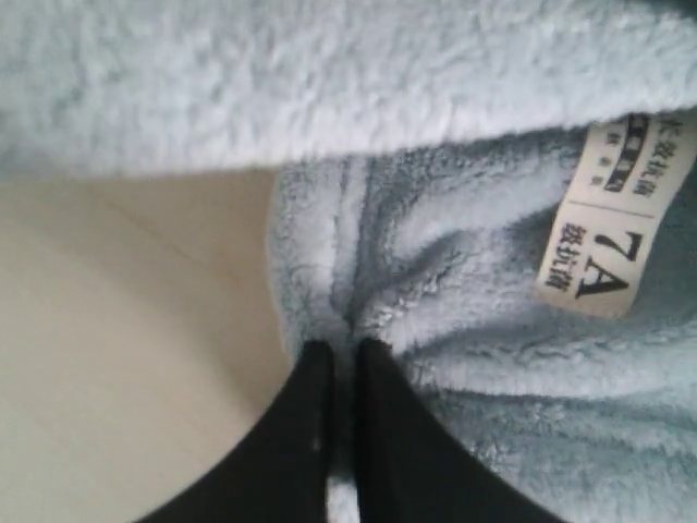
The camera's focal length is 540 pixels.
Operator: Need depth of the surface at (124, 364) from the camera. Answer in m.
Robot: About 0.124 metres from the camera.
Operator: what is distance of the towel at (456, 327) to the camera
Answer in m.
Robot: 0.118 metres or so.
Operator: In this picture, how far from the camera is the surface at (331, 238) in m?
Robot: It's 0.120 metres away.
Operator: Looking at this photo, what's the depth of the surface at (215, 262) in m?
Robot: Close to 0.123 metres.
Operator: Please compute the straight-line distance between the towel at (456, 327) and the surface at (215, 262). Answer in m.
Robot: Close to 0.056 metres.
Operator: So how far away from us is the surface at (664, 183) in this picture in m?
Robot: 0.112 metres or so.
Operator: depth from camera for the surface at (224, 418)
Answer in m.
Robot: It's about 0.122 metres away.
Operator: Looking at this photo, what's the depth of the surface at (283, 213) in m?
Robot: Close to 0.120 metres.
